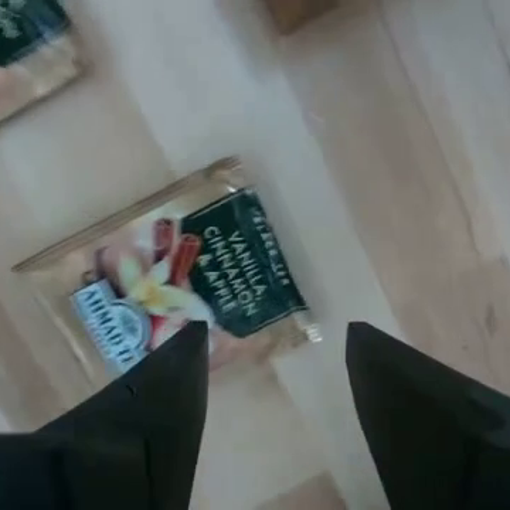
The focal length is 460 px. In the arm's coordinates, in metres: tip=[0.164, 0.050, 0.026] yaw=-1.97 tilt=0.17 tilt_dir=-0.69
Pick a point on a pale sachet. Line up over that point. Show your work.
Pale sachet: pixel (179, 281)
Where the gripper would land: (262, 294)
Error right in the picture ≈ -0.026 m
Error up in the picture ≈ 0.004 m
Picture right, in the arm's axes = (cos(yaw), sin(yaw)) = (cos(-1.97), sin(-1.97)) = (-0.389, -0.921)
Picture up, in the arm's axes = (-sin(yaw), cos(yaw)) = (0.921, -0.389)
Move = error right * picture right + error up * picture up = -0.026 * (-0.389, -0.921) + 0.004 * (0.921, -0.389) = (0.014, 0.022) m
New position = tip + move = (0.164, 0.050) + (0.014, 0.022) = (0.178, 0.072) m
Distance to move = sqrt(0.014^2 + 0.022^2) = 0.026 m
Already lined up (within 0.02 m)? 0.026 >= 0.02, so no
